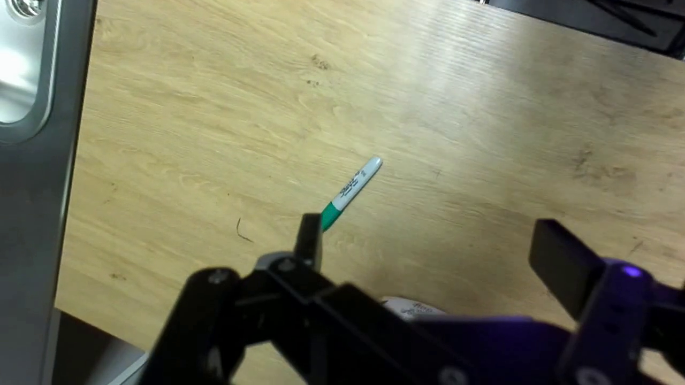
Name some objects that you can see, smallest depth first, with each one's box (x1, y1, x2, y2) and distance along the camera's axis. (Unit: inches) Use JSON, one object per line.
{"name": "green marker", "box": [322, 157, 382, 232], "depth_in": 20.1}
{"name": "stainless steel sink", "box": [0, 0, 62, 144], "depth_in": 23.3}

